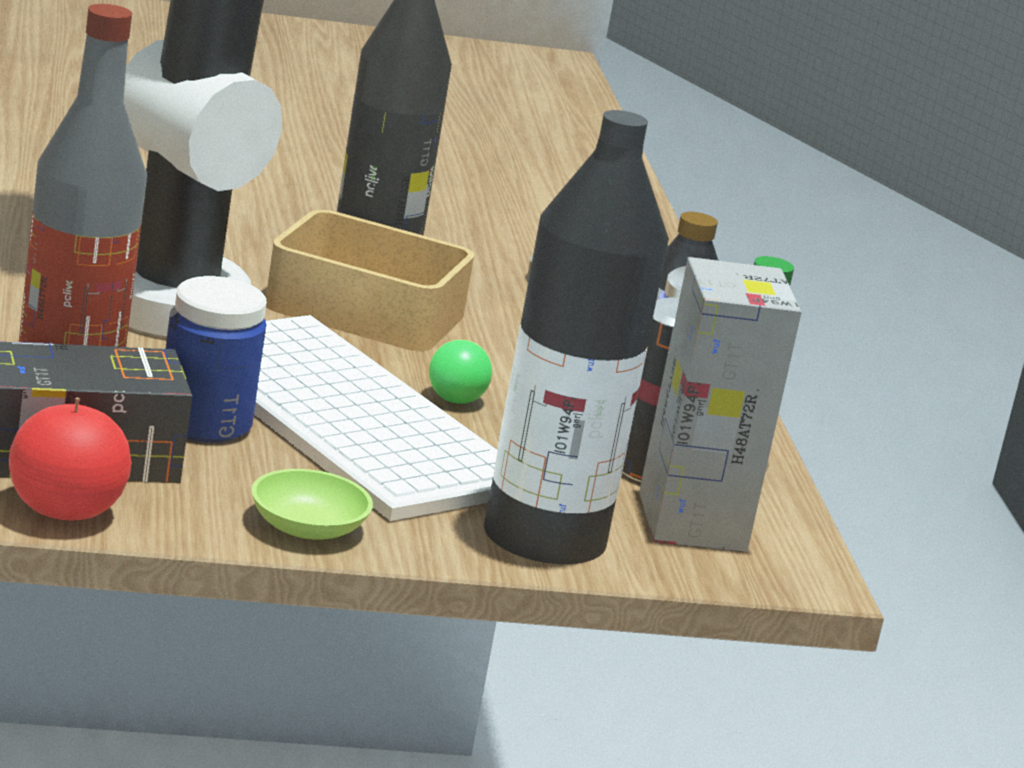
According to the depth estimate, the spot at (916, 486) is 4.38 m from the camera.
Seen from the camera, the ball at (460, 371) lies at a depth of 2.11 m.
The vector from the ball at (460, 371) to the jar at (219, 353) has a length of 0.22 m.
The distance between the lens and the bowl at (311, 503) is 1.93 m.
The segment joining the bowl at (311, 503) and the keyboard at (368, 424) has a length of 0.12 m.
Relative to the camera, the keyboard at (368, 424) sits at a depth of 2.04 m.
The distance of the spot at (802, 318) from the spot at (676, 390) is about 3.03 m.
